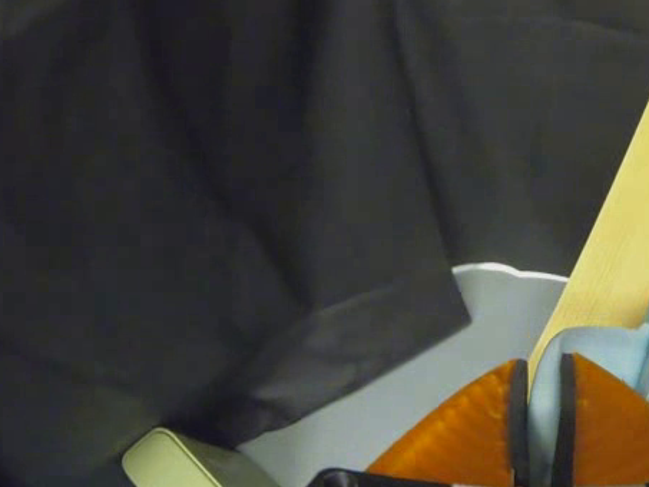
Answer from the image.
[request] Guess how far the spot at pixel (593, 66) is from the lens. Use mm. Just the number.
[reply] 454
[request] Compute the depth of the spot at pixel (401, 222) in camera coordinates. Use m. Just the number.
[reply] 0.732
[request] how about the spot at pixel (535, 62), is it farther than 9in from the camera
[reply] yep
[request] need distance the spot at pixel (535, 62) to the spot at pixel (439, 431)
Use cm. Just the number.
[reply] 55.7
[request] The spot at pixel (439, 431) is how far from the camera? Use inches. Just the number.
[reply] 4.2
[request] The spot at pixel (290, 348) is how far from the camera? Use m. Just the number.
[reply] 0.829
